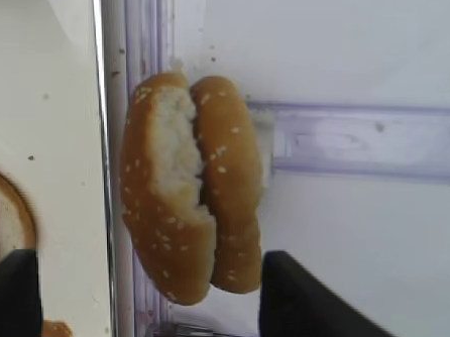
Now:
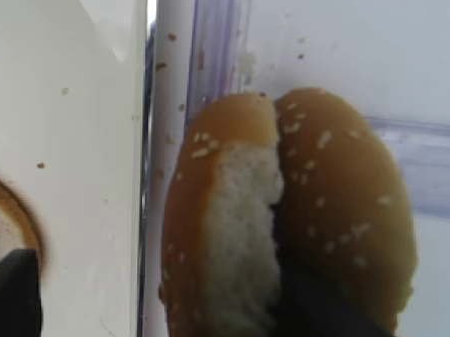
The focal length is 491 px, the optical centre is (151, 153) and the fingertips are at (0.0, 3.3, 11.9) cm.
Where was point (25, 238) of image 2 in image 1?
[21, 216]
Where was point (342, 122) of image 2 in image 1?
[217, 88]
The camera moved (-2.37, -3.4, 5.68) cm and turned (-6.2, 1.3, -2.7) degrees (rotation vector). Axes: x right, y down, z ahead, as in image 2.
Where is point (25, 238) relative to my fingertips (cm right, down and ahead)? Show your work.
In image 1: (21, 216)
Lens distortion: small
Without the rotation = (21, 216) rotated by (6.2, -1.3, 2.7) degrees = (8, 156)
Disparity in y = 156 - 238 = -82 px
Pixels from centre = 156 - 153 = 3 px
Depth = (focal length × move down - pixels from centre × move ahead) / disparity = (491 × (-3.4) - 3 × 5.68) / (-82) = (-1669.4 - 17.04) / (-82) = -1686.44 / (-82) = 20.6 cm
Right of the camera = (x - centre x) × depth / focal length = (25 - 151) × 20.6 / 491 = -5.3 cm
Down from the camera = (y - centre y) × depth / focal length = (238 - 153) × 20.6 / 491 = 3.6 cm
Offset = (right, down, depth) - fingertips = (-5.3, 3.6, 20.6) - (0.0, 3.3, 11.9) = (-5.3, 0.3, 8.7) cm
Between the fingers? no
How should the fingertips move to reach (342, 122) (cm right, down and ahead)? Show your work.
In image 1: (217, 88)
Lens distortion: small
Without the rotation = (217, 88) rotated by (6.2, -1.3, 2.7) degrees = (211, 36)
Disparity in x = 211 - 342 = -131 px
Pixels from centre = 211 - 151 = 60 px
Depth = (focal length × move right - pixels from centre × move ahead) / disparity = (491 × (-2.37) - 60 × 5.68) / (-131) = (-1163.67 - 340.8) / (-131) = -1504.47 / (-131) = 11.5 cm
Right of the camera = (x - centre x) × depth / focal length = (342 - 151) × 11.5 / 491 = 4.5 cm
Down from the camera = (y - centre y) × depth / focal length = (122 - 153) × 11.5 / 491 = -0.7 cm
Offset = (right, down, depth) - fingertips = (4.5, -0.7, 11.5) - (0.0, 3.3, 11.9) = (4.5, -4.0, -0.4) cm
Between the fingers? no
